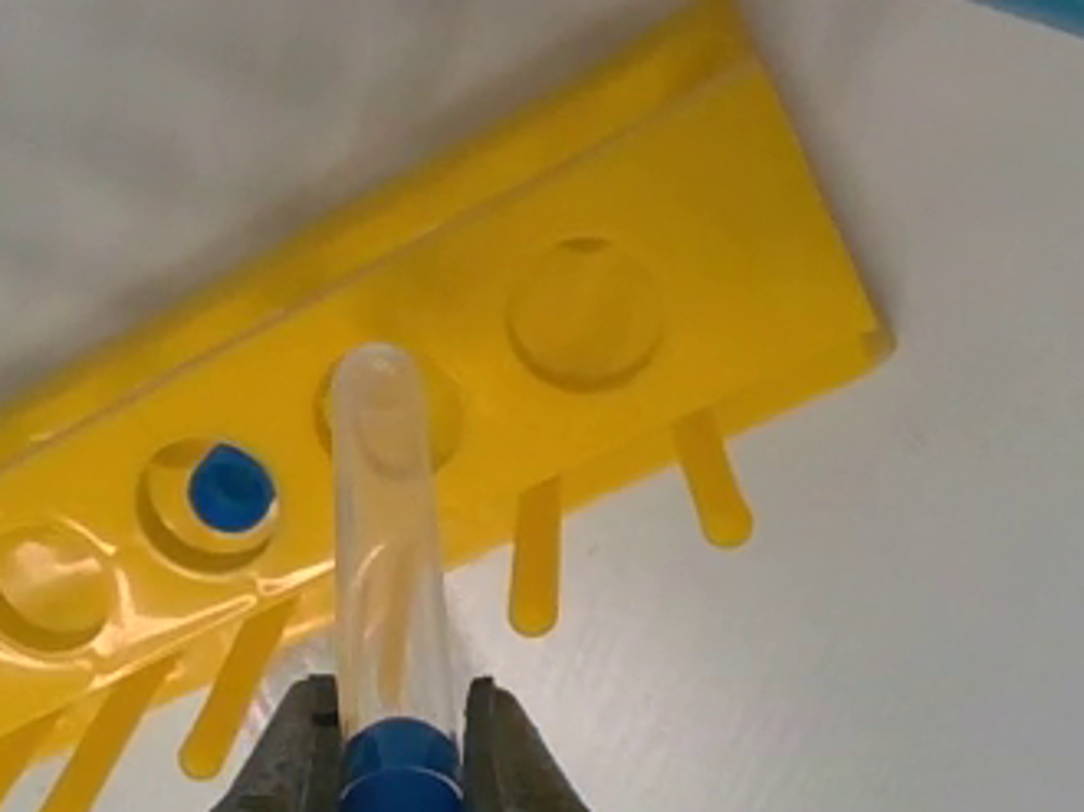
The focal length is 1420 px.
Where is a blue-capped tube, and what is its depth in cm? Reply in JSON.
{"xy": [395, 668], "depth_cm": 14.5}
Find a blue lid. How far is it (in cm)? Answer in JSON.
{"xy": [231, 488], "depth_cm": 21.3}
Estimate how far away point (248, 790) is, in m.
0.109
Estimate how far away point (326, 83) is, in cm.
27.4
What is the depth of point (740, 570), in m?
0.307
